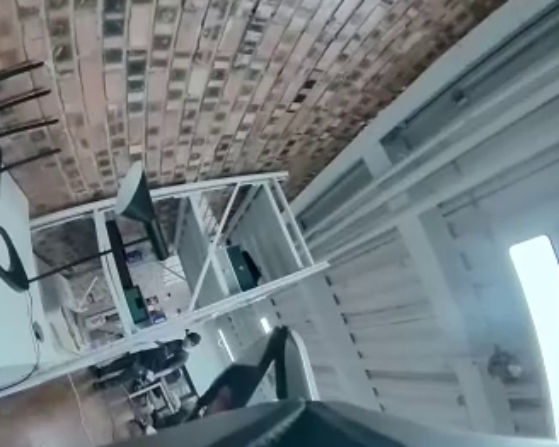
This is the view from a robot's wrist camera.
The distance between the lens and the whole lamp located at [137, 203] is 68 cm.
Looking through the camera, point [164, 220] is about 164 cm away.
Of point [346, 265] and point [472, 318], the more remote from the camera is point [346, 265].
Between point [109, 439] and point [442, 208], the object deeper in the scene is point [109, 439].
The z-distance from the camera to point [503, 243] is 142 cm.
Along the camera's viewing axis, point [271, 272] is 174 cm out.
